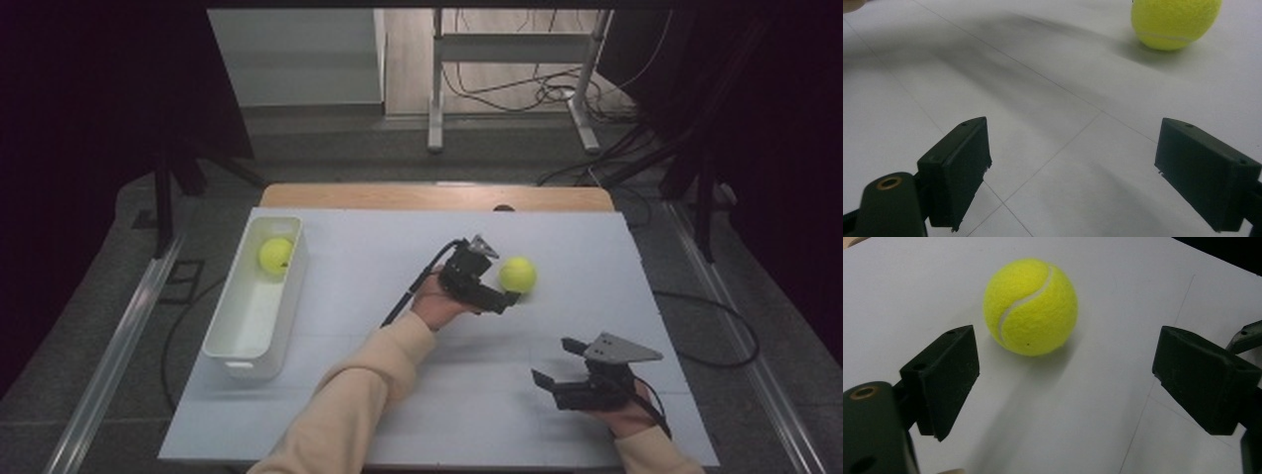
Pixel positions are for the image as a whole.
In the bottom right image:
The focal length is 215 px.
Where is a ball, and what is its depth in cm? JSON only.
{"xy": [1031, 306], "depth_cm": 12.4}
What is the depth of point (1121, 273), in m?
0.247
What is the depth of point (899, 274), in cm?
19.7
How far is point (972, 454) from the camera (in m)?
0.132
